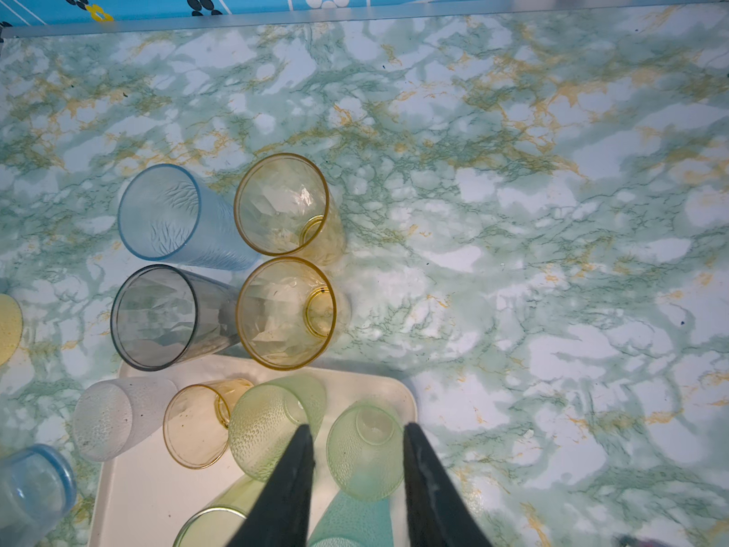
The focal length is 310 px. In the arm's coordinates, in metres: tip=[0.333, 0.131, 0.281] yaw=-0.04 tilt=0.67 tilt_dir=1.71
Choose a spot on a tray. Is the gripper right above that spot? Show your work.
Tray: pixel (151, 492)
Spot straight below the gripper: (384, 357)
Error right in the image ~ -0.291 m
Error up in the image ~ -0.155 m
Image right, in the arm's axes = (cos(yaw), sin(yaw)) = (cos(-0.04), sin(-0.04)) = (0.999, -0.040)
Image up, in the arm's axes = (-sin(yaw), cos(yaw)) = (0.040, 0.999)
Move = error right * image right + error up * image up = -0.291 * (0.999, -0.040) + (-0.155) * (0.040, 0.999) = (-0.297, -0.143) m
Target = tip + move = (0.333, 0.131) + (-0.297, -0.143) = (0.036, -0.012) m
Distance to move = sqrt((-0.297)**2 + (-0.143)**2) = 0.330 m
Lined up (within 0.02 m)? 0.330 >= 0.02, so no
